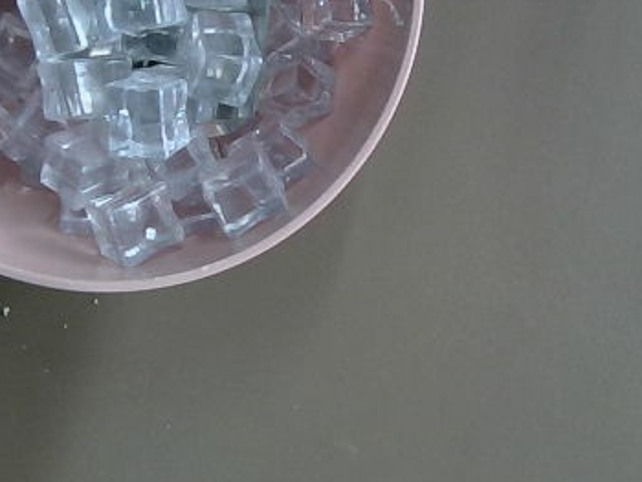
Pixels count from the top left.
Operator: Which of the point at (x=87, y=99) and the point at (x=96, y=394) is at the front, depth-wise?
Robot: point at (x=87, y=99)
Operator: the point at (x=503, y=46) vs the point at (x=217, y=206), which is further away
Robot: point at (x=503, y=46)
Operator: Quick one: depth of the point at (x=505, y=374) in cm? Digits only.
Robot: 38.0
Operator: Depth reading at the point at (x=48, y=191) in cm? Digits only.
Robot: 32.4
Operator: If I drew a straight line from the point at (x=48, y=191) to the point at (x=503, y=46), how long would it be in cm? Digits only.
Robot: 20.1
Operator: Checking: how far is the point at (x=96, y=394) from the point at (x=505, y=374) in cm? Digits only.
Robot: 17.7
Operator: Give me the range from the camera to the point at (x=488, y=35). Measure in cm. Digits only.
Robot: 36.7
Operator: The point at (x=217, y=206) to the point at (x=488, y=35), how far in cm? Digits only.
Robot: 15.4
